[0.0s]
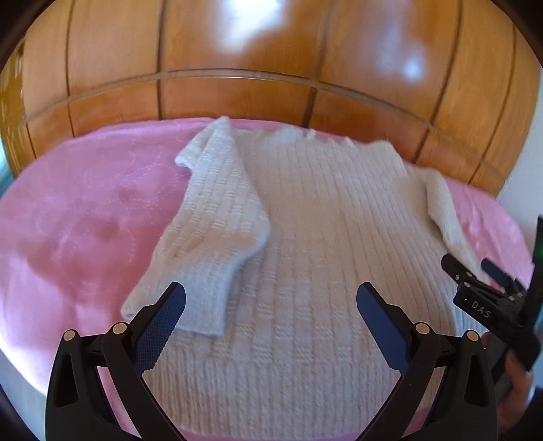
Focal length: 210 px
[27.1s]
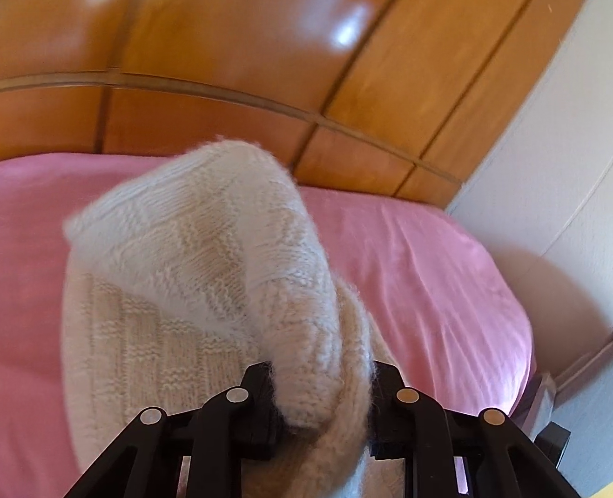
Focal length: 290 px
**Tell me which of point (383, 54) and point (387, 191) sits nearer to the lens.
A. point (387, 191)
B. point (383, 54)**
B

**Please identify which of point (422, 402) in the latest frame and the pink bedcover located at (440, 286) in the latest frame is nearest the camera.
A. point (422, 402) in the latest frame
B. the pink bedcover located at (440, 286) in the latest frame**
A

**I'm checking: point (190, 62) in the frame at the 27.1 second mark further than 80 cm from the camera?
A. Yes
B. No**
B

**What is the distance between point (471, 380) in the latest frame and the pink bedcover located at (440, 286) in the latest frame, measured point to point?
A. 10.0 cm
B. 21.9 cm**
B

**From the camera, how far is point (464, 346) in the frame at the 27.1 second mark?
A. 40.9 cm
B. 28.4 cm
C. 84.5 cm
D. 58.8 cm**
A

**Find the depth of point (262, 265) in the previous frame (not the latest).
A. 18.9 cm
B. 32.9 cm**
A

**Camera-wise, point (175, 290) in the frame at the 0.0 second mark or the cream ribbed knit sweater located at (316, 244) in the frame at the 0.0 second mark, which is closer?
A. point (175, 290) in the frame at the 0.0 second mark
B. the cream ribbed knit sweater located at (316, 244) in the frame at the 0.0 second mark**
A

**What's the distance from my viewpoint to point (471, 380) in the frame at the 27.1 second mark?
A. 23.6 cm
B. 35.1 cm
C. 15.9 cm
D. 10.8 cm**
B

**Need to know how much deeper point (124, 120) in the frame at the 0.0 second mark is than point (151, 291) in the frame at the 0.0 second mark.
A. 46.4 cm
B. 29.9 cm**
B

